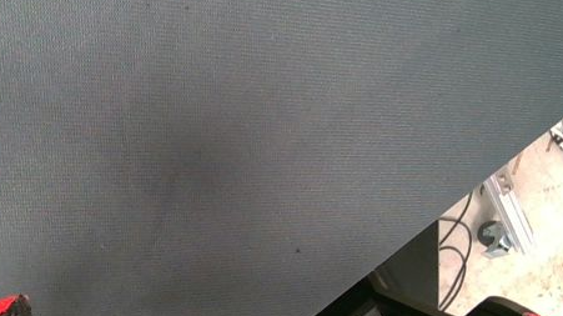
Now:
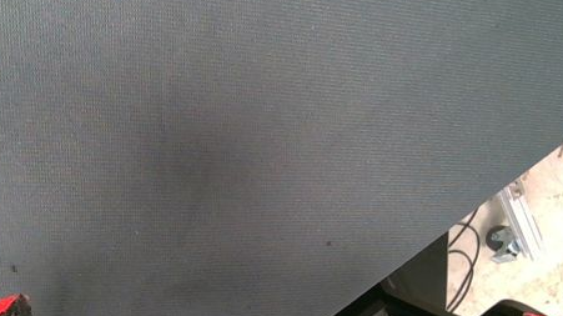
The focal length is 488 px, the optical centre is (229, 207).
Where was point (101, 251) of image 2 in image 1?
[67, 266]
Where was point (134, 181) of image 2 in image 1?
[97, 195]
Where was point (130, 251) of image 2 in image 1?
[96, 265]
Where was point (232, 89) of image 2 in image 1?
[193, 100]
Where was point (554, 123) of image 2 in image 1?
[520, 124]
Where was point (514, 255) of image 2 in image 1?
[506, 250]
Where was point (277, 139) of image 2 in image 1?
[241, 149]
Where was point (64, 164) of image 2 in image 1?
[25, 180]
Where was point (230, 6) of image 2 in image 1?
[187, 19]
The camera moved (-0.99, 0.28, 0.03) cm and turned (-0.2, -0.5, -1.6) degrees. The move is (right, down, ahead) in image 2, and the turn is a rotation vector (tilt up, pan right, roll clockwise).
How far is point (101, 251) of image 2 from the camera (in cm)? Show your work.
In image 1: (67, 266)
Lens distortion: small
Corrected for the turn = (67, 266) rotated by (0.2, 0.5, 1.6) degrees = (70, 260)
Parallax in x = 70 − 101 = -31 px
Pixels from centre = 70 − 229 = -159 px
Depth = (focal length × move right − pixels from centre × move ahead) ÷ parallax = (488 × (-0.99) − (-159) × 0.03) ÷ (-31) = (-483.12 − (-4.77)) ÷ (-31) = -478.35 ÷ (-31) = 15.4 cm
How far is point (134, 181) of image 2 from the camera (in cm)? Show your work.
In image 1: (97, 195)
Lens distortion: small
Corrected for the turn = (97, 195) rotated by (0.2, 0.5, 1.6) degrees = (102, 190)
Parallax in x = 102 − 134 = -32 px
Pixels from centre = 102 − 229 = -127 px
Depth = (focal length × move right − pixels from centre × move ahead) ÷ parallax = (488 × (-0.99) − (-127) × 0.03) ÷ (-32) = (-483.12 − (-3.81)) ÷ (-32) = -479.31 ÷ (-32) = 15.0 cm
